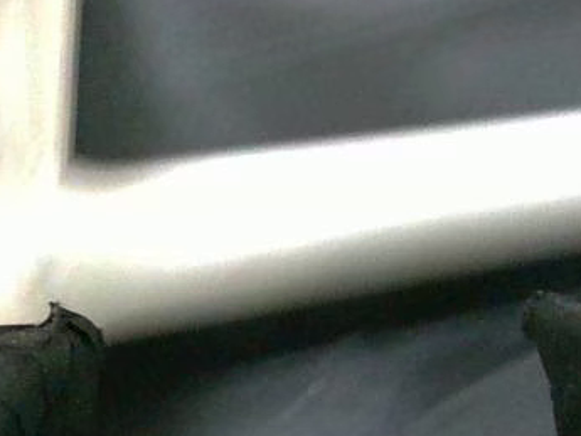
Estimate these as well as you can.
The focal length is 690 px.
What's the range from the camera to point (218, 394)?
13.9 centimetres
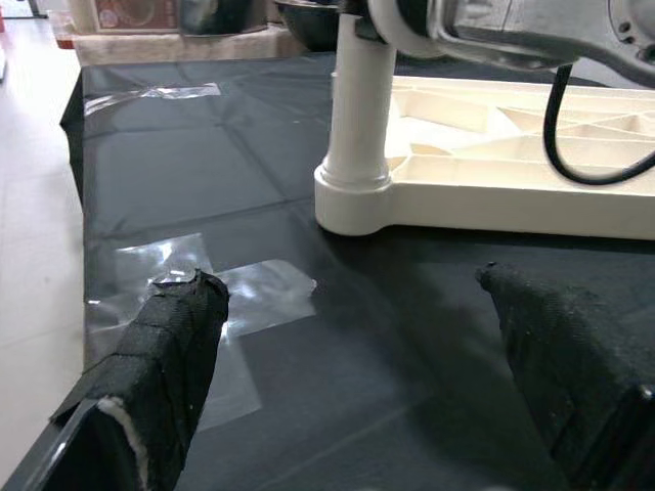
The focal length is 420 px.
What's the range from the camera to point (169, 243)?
28.5 centimetres
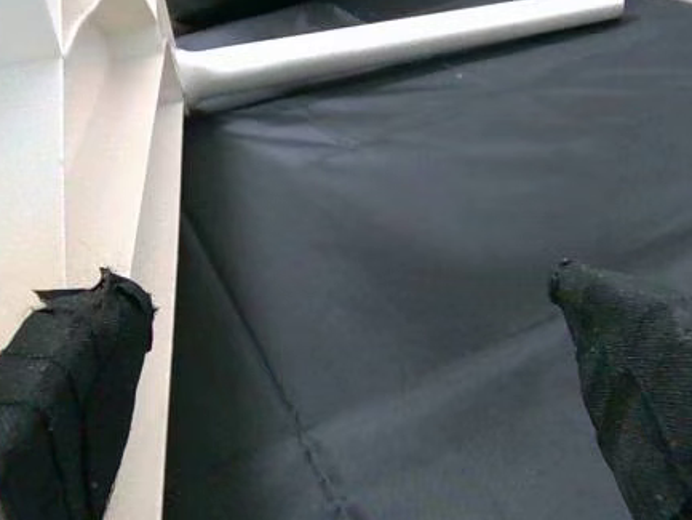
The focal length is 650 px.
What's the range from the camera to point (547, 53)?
56.4 centimetres
